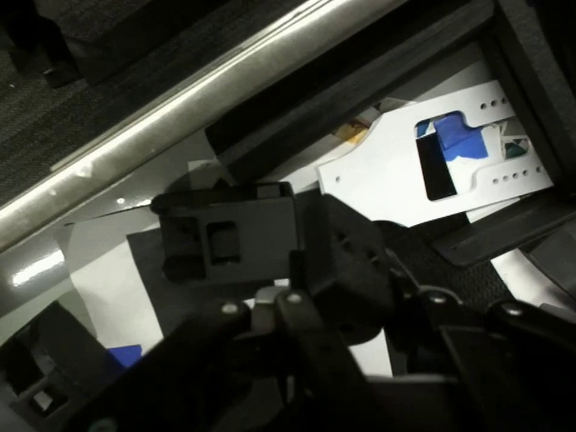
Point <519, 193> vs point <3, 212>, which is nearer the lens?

Point <3, 212>.

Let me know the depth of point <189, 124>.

Roughly 0.191 m.

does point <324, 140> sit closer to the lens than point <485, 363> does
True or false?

False.

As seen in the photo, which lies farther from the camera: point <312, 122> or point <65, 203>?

The farther one is point <312, 122>.

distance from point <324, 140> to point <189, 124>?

Just about 0.088 m.

